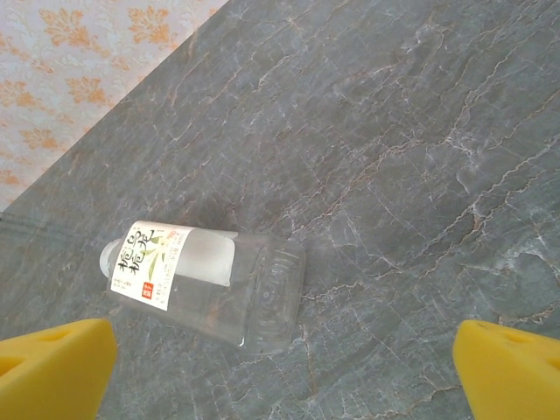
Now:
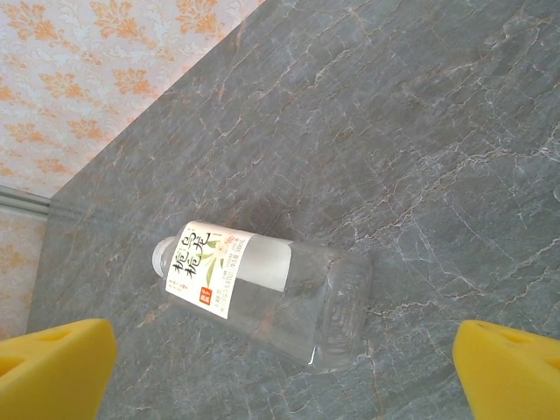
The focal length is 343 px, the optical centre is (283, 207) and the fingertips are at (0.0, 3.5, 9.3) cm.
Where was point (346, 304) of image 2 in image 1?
[279, 289]
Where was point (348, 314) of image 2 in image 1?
[283, 300]
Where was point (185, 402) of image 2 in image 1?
[133, 405]
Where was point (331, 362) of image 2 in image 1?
[268, 347]
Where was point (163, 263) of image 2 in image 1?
[109, 264]
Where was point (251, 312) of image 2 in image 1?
[192, 304]
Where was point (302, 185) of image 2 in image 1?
[245, 183]
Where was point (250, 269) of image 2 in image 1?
[189, 260]
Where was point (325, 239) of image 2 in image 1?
[266, 232]
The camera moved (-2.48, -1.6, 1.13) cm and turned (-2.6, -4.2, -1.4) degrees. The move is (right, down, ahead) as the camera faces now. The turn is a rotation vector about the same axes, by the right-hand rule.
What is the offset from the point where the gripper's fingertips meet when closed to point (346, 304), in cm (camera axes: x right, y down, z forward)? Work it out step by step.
Match in image 1: (279, 289)
Lens distortion: small
Corrected for the turn = (279, 289) rotated by (2.6, 4.2, 1.4) degrees = (302, 273)
Shift in x = 302 - 346 = -44 px
Pixels from centre = 302 - 283 = 19 px
Depth = (focal length * move right - pixels from centre * move ahead) / shift = (343 * (-2.48) - 19 * 1.13) / (-44) = (-850.64 - 21.47) / (-44) = -872.11 / (-44) = 19.8 cm
Right of the camera = (x - centre x) * depth / focal length = (346 - 283) * 19.8 / 343 = 3.6 cm
Down from the camera = (y - centre y) * depth / focal length = (304 - 207) * 19.8 / 343 = 5.6 cm
Offset = (right, down, depth) - fingertips = (3.6, 5.6, 19.8) - (0.0, 3.5, 9.3) = (3.6, 2.1, 10.5) cm
Between the fingers? no
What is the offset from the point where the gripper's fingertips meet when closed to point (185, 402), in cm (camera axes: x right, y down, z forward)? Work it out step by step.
Match in image 1: (133, 405)
Lens distortion: small
Corrected for the turn = (133, 405) rotated by (2.6, 4.2, 1.4) degrees = (161, 376)
Shift in y = 376 - 402 = -26 px
Pixels from centre = 376 - 207 = 169 px
Depth = (focal length * move down - pixels from centre * move ahead) / shift = (343 * (-1.6) - 169 * 1.13) / (-26) = (-548.8 - 190.97) / (-26) = -739.77 / (-26) = 28.5 cm
Right of the camera ~ -8.3 cm
Down from the camera ~ 16.4 cm
Offset = (right, down, depth) - fingertips = (-8.3, 16.4, 28.5) - (0.0, 3.5, 9.3) = (-8.3, 12.9, 19.2) cm
Between the fingers? no
